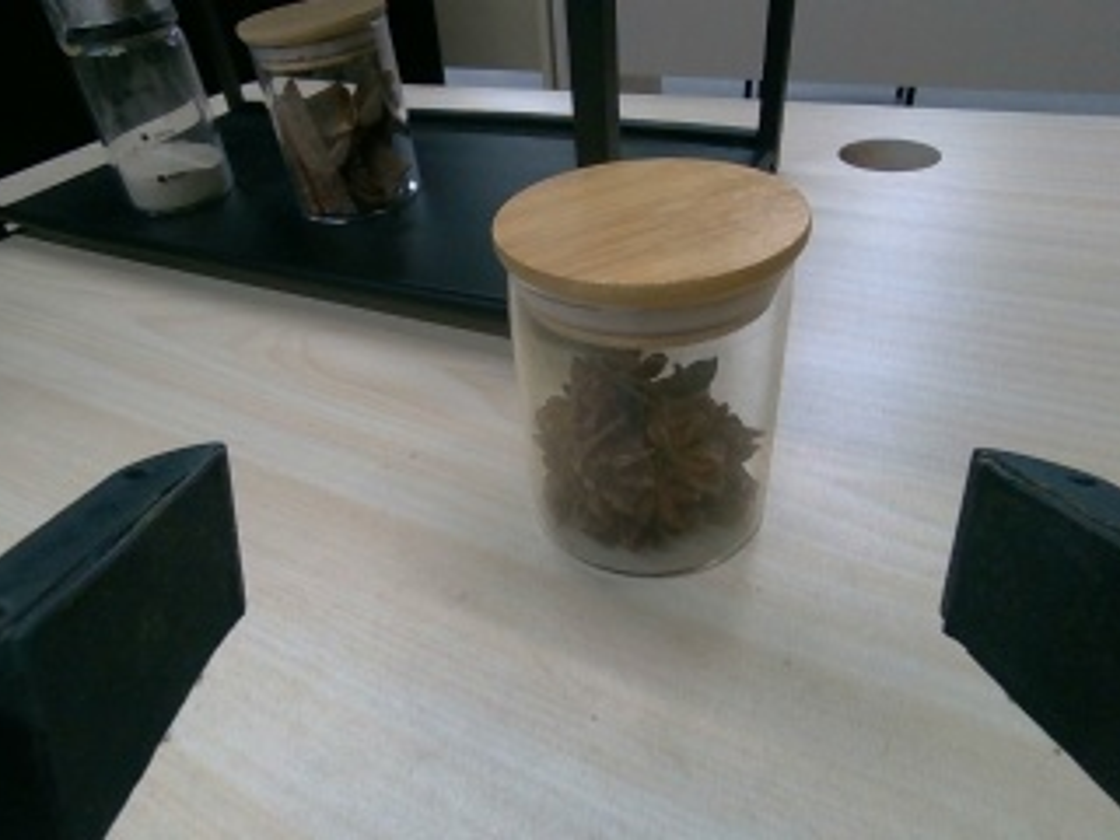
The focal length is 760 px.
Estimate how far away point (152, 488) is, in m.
0.078
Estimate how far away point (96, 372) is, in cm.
30.5
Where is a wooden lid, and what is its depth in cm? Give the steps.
Location: (645, 236)
Endpoints: (495, 232), (806, 232)
Size in the image = 806 − 495 = 311 px
Real size ≈ 6.4 cm
Distance from the camera = focal length × real size / size in the image = 760 × 6.4 / 311 = 15.6 cm
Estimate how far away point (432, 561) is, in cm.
20.7
